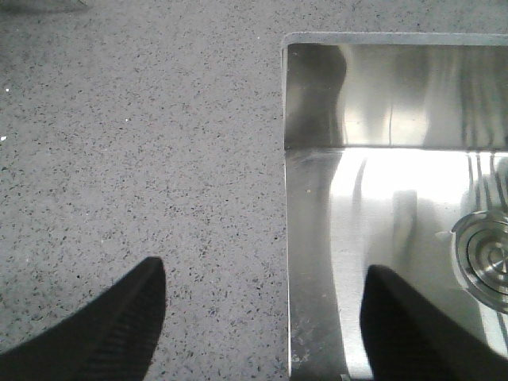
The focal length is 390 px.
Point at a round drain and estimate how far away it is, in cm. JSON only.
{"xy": [482, 230], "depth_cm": 51.9}
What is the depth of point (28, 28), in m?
0.41
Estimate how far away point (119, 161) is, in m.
0.33
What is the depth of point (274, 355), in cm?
25.1
